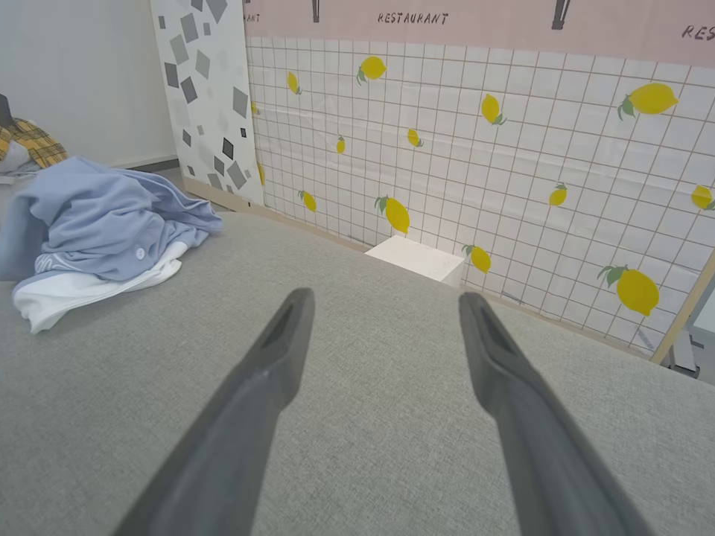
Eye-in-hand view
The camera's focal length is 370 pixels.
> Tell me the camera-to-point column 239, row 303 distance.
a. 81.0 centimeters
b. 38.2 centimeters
b. 38.2 centimeters
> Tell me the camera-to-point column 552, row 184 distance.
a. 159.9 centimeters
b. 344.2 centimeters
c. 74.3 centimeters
c. 74.3 centimeters
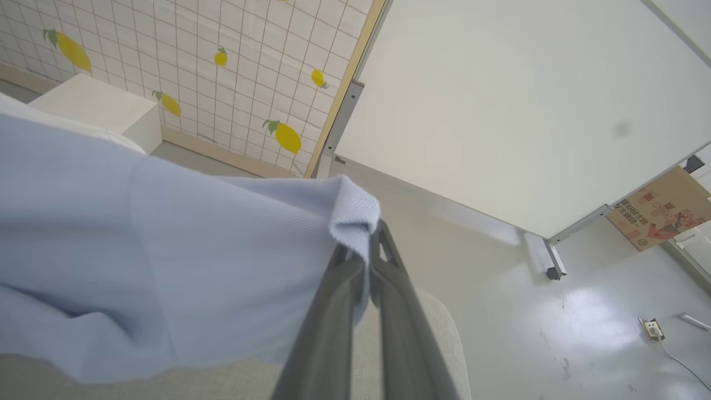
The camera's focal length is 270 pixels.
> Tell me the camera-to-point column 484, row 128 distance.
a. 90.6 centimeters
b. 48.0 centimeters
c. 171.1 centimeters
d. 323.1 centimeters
a. 90.6 centimeters
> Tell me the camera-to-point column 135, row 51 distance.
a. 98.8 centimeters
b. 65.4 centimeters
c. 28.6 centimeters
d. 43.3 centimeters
b. 65.4 centimeters
